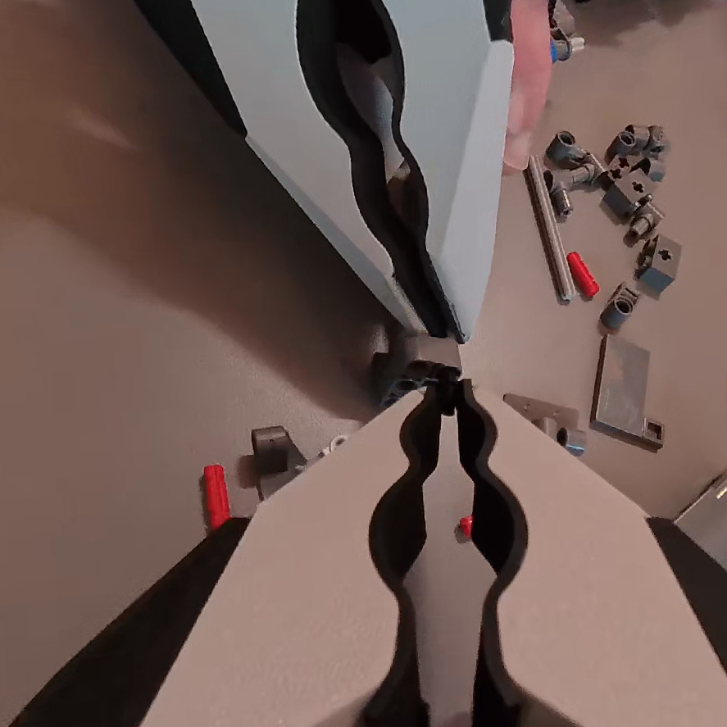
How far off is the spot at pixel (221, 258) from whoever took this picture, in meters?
0.189 meters
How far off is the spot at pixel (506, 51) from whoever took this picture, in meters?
0.137 meters
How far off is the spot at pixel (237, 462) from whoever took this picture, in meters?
0.162 meters
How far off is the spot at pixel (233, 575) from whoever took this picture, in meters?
0.084 meters
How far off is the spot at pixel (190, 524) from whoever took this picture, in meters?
0.153 meters
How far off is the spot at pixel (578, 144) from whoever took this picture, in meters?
0.245 meters
